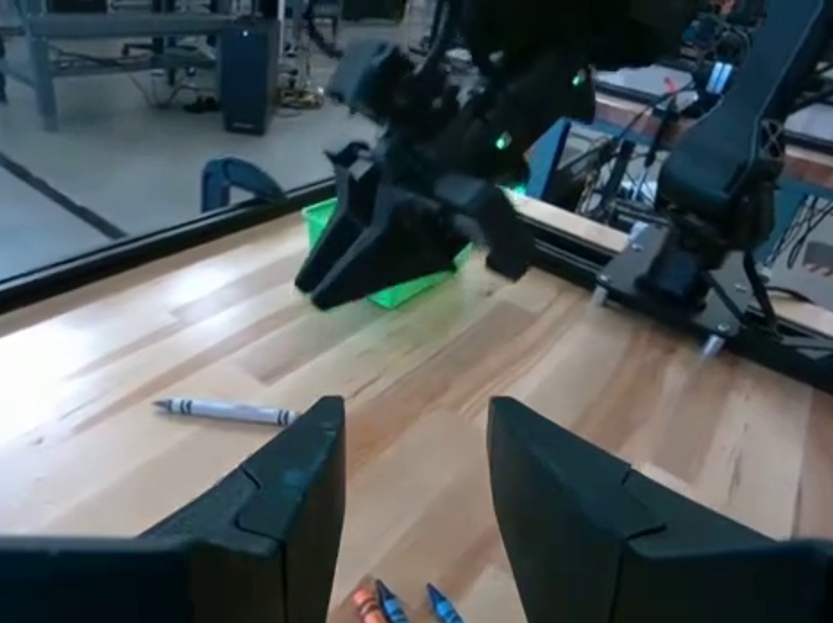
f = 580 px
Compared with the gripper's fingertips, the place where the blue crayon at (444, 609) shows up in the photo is lower.
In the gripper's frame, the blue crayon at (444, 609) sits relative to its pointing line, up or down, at 16.5 cm down.
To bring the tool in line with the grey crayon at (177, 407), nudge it left.
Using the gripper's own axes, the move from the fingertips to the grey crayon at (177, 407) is 13.1 cm to the left, 11.6 cm down and 22.5 cm forward.
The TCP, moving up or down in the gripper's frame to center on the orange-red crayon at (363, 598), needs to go 16.1 cm down.
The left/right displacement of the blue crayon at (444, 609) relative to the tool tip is 2.4 cm to the right.
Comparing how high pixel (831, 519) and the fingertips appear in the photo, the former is lower.
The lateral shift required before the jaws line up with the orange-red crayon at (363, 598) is 1.4 cm to the left.
